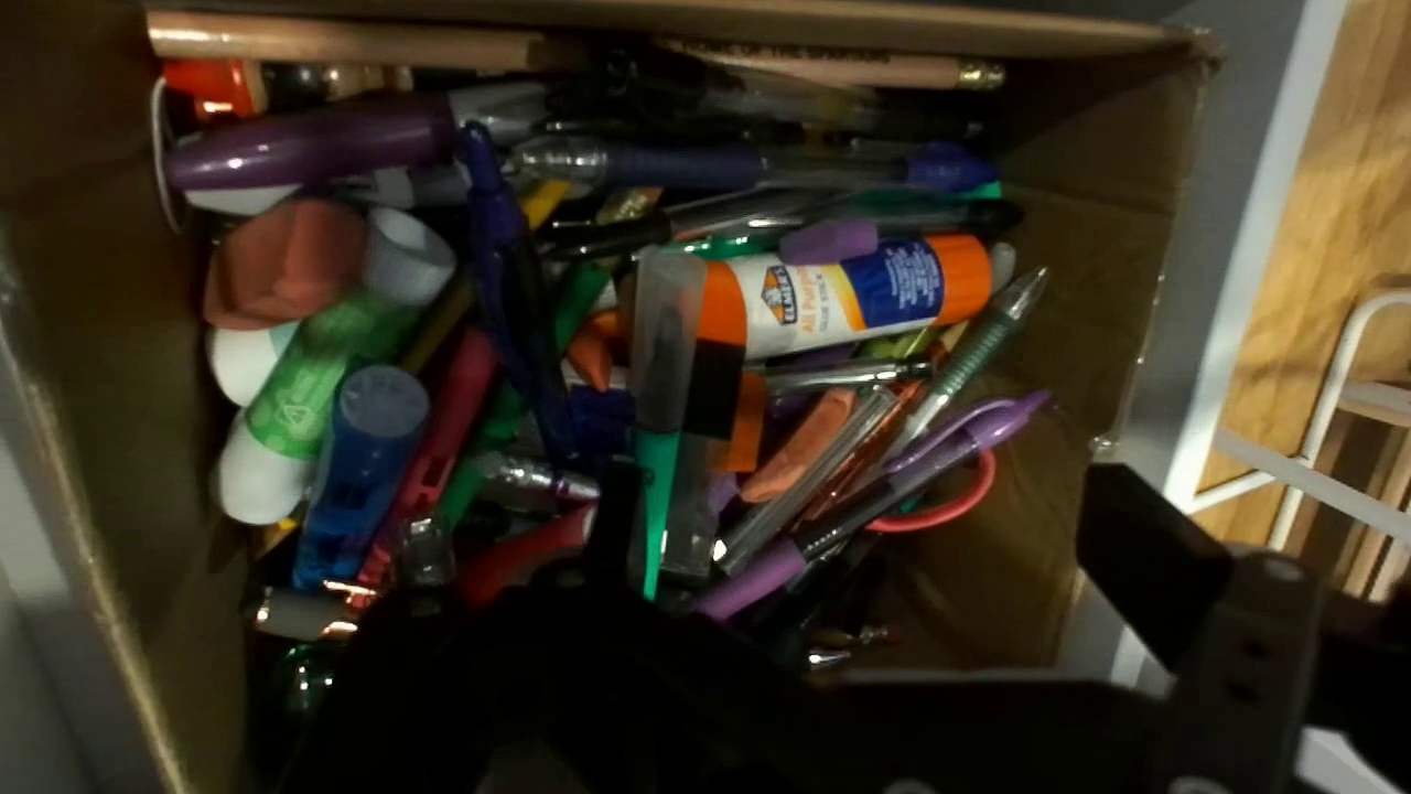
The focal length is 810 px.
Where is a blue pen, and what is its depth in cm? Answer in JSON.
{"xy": [507, 271], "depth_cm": 16.1}
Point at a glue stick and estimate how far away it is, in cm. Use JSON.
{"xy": [806, 307], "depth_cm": 20.3}
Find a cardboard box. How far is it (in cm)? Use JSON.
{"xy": [100, 307], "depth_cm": 13.3}
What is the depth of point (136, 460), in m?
0.144
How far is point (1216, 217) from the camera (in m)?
0.192
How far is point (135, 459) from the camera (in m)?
0.144
